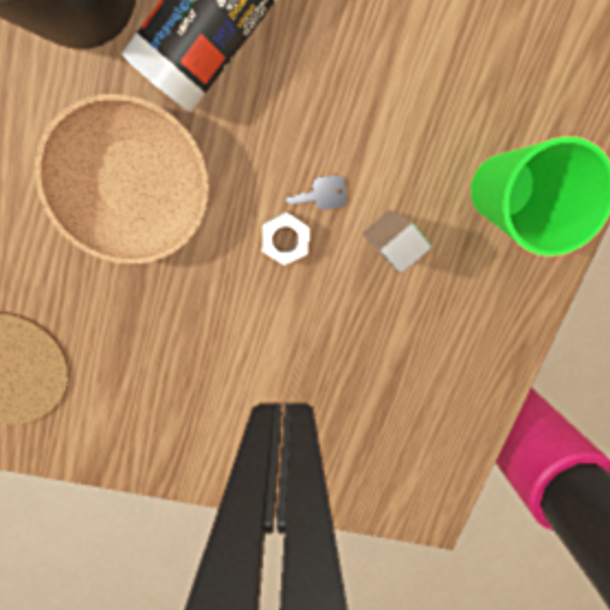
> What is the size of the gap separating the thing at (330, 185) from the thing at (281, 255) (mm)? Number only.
7
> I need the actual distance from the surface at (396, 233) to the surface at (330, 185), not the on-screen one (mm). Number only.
70
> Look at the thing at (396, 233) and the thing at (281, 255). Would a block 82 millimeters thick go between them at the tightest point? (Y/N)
N
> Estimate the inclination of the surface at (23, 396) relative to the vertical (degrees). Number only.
90
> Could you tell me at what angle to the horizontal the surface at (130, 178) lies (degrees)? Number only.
0
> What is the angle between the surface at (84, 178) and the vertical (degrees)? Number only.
57
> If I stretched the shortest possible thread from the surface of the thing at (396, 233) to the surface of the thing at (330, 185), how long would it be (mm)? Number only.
26
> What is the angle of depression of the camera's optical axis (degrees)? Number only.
70
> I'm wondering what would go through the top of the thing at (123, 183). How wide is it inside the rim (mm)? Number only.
100
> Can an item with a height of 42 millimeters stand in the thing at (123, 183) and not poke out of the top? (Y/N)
N
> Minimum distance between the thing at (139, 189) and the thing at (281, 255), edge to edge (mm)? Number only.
42
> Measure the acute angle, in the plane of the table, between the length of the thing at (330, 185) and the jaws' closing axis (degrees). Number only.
9
